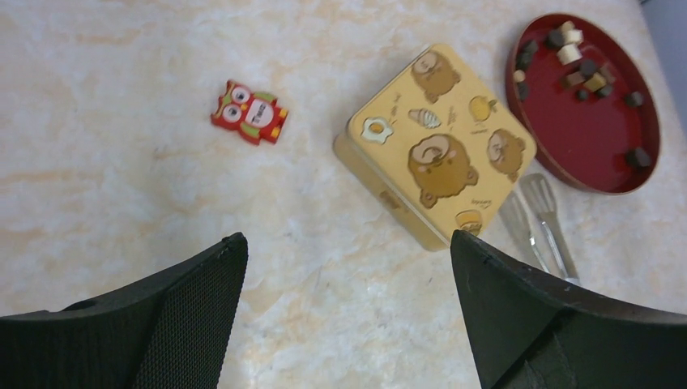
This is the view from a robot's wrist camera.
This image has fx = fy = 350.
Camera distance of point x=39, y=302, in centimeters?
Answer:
Depth: 28.4 cm.
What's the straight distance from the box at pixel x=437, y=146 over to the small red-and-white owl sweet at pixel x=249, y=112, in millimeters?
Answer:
The distance is about 201 mm.
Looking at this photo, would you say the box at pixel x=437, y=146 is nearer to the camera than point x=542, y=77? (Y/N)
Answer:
Y
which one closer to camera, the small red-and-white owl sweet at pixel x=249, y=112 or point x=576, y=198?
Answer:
Looks like the small red-and-white owl sweet at pixel x=249, y=112.
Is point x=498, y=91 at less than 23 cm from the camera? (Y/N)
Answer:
N
